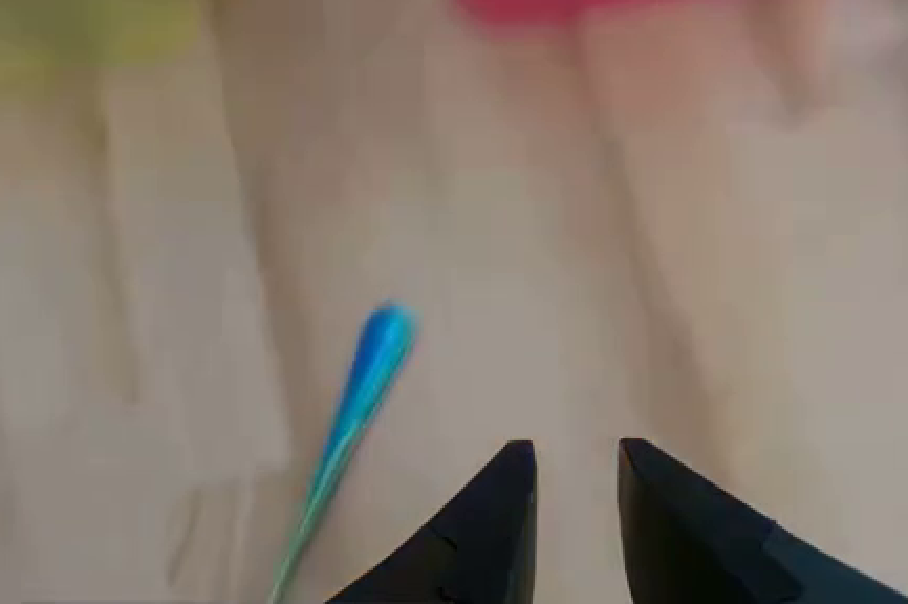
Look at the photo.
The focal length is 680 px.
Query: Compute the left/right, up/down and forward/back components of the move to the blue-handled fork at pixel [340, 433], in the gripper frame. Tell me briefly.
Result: The gripper should go 71mm left, 51mm down and 107mm forward.
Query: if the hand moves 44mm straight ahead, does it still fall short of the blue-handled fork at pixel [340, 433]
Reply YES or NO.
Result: YES
